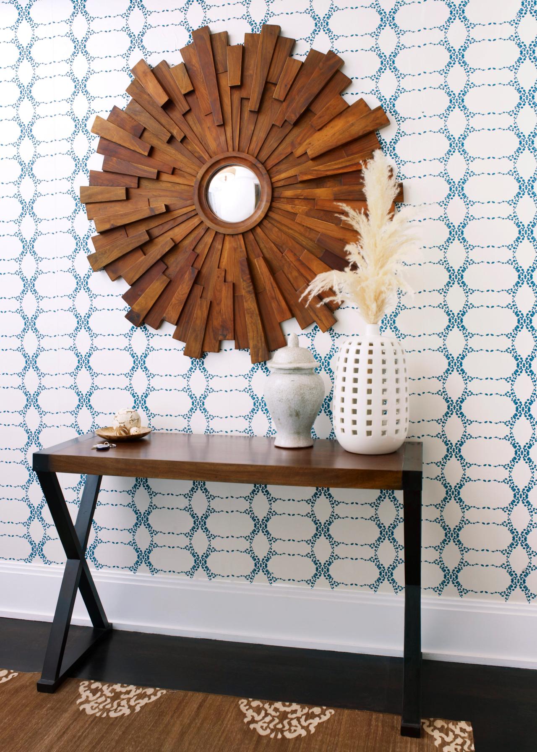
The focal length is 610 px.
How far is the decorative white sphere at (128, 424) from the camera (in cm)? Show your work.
Edges: (112, 422), (141, 422)
Real span ≈ 10.2 cm
Span in pixels = 141 - 112 = 29 px
Distance = focal length × real span / span in pixels = 610 × 10.2 / 29 = 214.6 cm
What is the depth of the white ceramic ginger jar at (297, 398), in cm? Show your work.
Edges: (294, 333), (294, 448)
Real span ≈ 37.8 cm
Span in pixels = 448 - 333 = 115 px
Distance = focal length × real span / span in pixels = 610 × 37.8 / 115 = 200.5 cm
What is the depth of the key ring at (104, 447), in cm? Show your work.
Edges: (93, 449), (114, 443)
Real span ≈ 7.6 cm
Span in pixels = √((114 - 93)² + (449 - 443)²) = 22 px
Distance = focal length × real span / span in pixels = 610 × 7.6 / 22 = 210.7 cm
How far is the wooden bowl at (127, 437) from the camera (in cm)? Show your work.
Edges: (94, 432), (150, 432)
Real span ≈ 19.8 cm
Span in pixels = 150 - 94 = 56 px
Distance = focal length × real span / span in pixels = 610 × 19.8 / 56 = 215.7 cm
